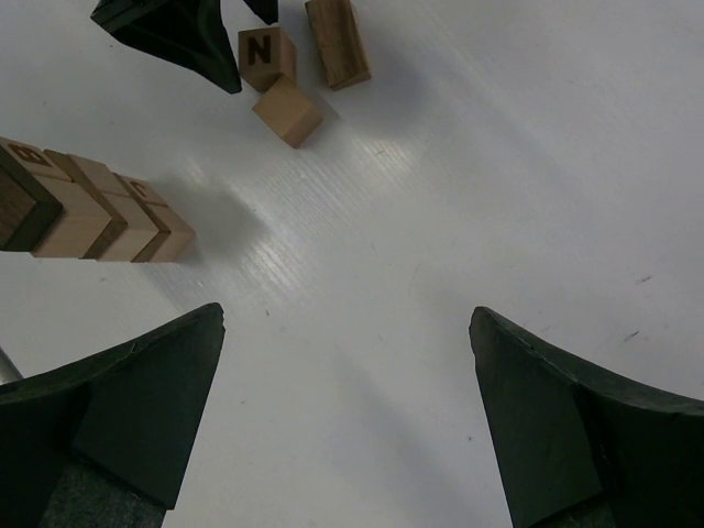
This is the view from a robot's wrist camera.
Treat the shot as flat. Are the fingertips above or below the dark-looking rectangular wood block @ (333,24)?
Below.
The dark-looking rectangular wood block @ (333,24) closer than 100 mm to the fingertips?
Nope.
